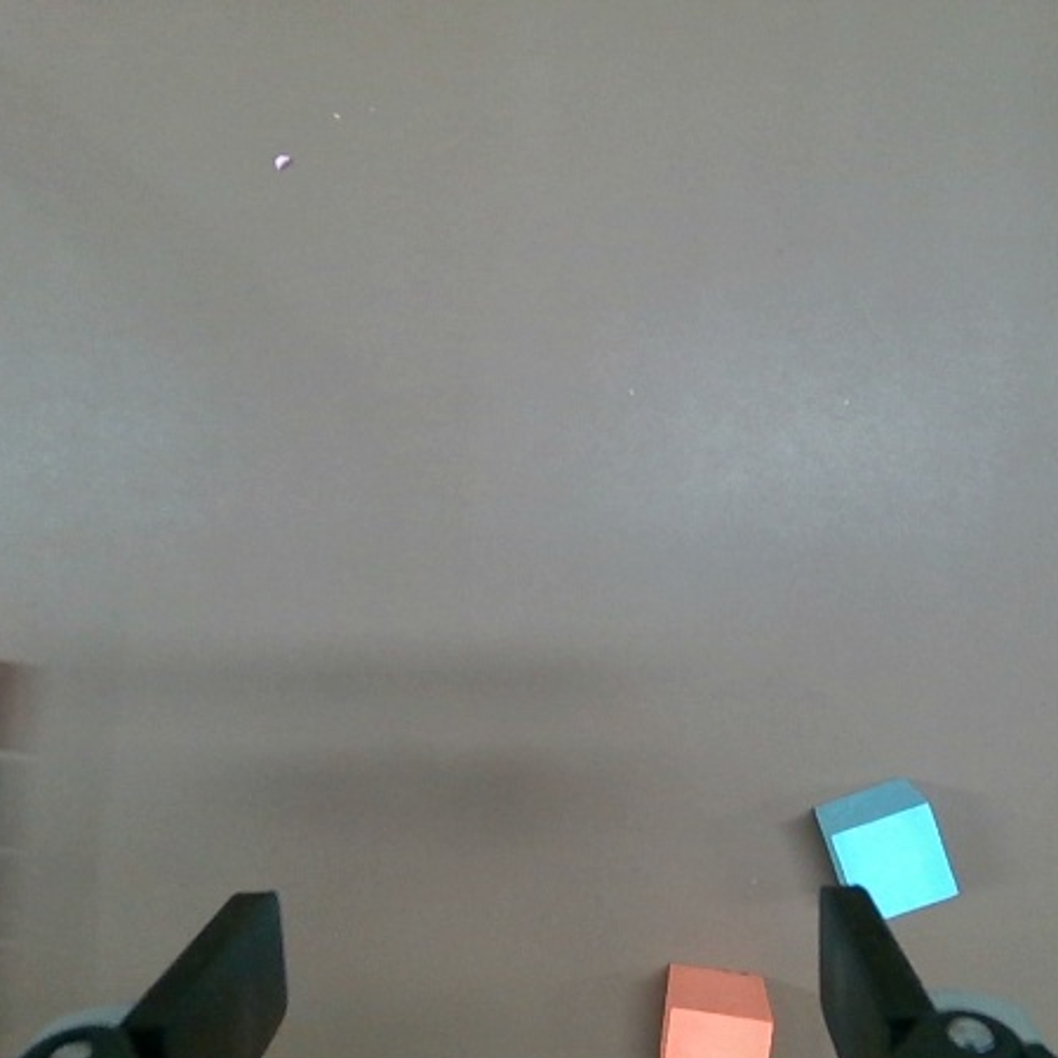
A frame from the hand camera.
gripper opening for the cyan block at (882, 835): 63 mm.
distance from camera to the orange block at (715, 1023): 547 mm.
